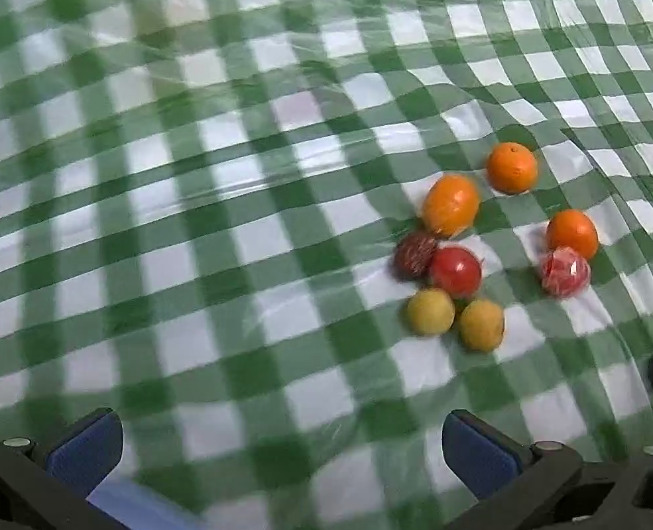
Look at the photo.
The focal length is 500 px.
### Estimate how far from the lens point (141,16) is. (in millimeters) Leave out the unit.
334

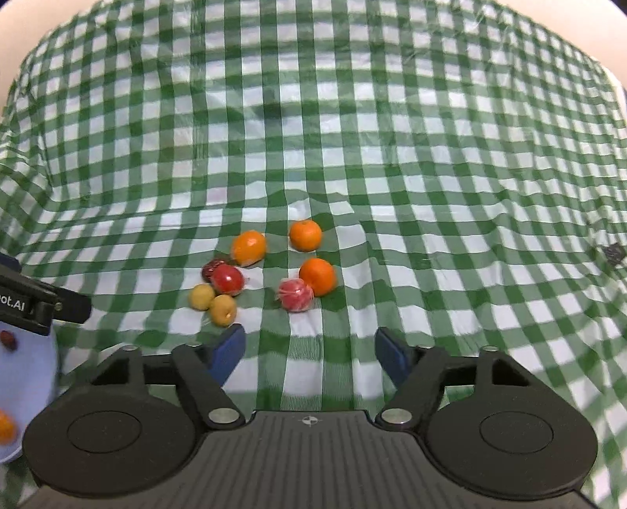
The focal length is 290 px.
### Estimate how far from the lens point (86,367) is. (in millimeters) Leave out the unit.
199

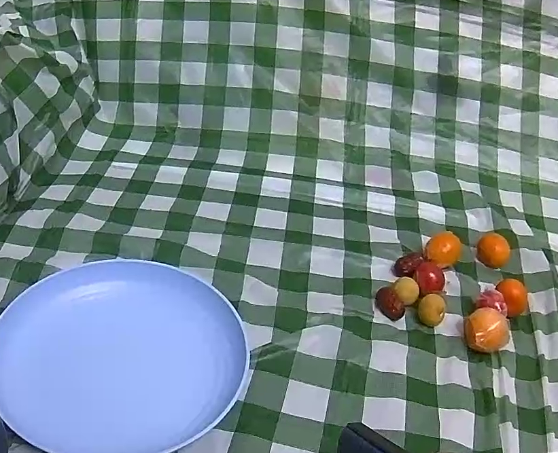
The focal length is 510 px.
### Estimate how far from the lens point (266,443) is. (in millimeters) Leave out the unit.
324

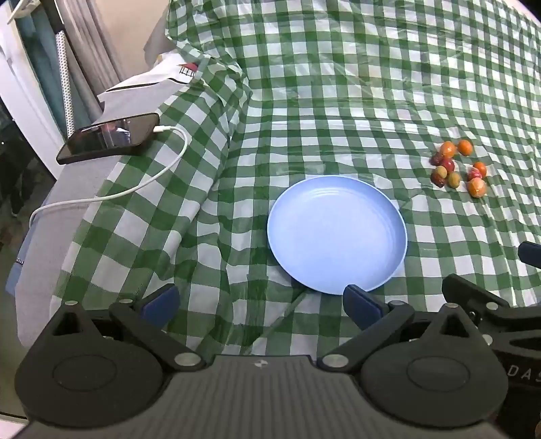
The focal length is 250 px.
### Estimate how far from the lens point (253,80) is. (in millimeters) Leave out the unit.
532

